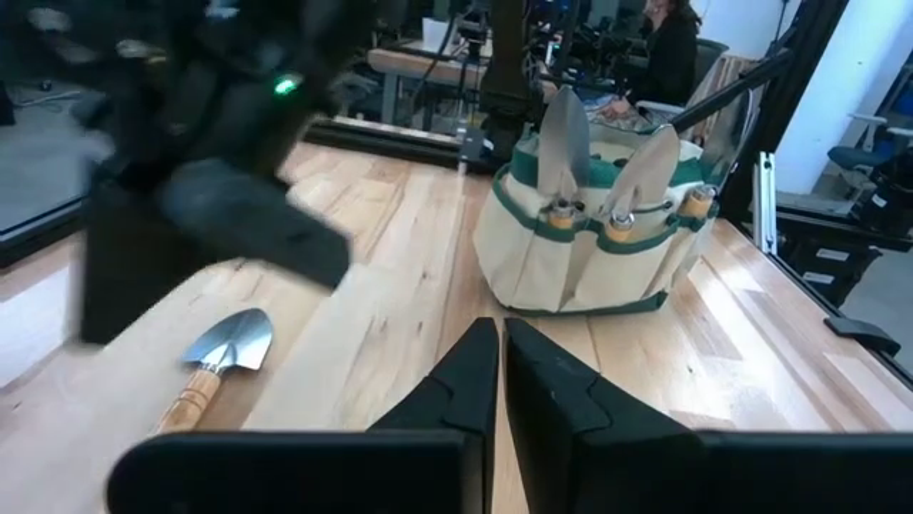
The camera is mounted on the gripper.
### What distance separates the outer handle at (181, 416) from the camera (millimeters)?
About 262 mm.

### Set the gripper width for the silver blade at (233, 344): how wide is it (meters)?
It's about 0.049 m across.

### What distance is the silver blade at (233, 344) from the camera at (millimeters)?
Approximately 322 mm.

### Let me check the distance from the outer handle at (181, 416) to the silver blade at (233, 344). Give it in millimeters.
I'd say 67 mm.

